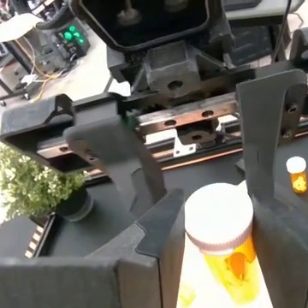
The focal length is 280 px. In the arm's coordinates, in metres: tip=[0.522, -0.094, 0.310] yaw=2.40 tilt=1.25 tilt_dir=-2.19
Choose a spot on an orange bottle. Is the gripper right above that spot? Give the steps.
Orange bottle: pixel (222, 235)
Going straight down, the gripper lands at: (219, 205)
Offset right in the image ≈ 0.002 m
Offset up in the image ≈ -0.020 m
Image right, in the arm's axes = (cos(yaw), sin(yaw)) = (cos(2.40), sin(2.40)) = (-0.737, 0.675)
Image up, in the arm's axes = (-sin(yaw), cos(yaw)) = (-0.675, -0.737)
Move = offset right × image right + offset up × image up = 0.002 × (-0.737, 0.675) + (-0.020) × (-0.675, -0.737) = (0.012, 0.016) m
Goal = tip + move = (0.522, -0.094) + (0.012, 0.016) = (0.534, -0.078) m
Length of the move = √(0.012² + 0.016²) = 0.02000 m
Lined up (within 0.02 m)? 0.02000 ≥ 0.02, so no
